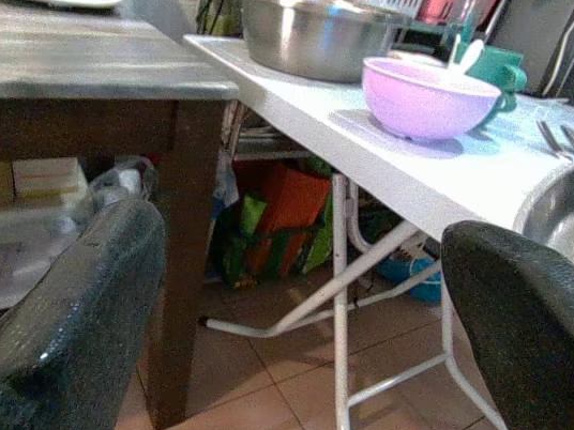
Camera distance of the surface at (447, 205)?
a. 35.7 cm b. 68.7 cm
a

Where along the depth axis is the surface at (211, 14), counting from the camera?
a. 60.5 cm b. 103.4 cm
b

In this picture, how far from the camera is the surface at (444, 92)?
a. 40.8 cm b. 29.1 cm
a

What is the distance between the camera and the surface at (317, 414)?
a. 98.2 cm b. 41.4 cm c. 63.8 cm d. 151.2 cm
a

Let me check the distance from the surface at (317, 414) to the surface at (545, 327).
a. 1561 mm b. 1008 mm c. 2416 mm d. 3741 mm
b

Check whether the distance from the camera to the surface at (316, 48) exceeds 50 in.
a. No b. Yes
a

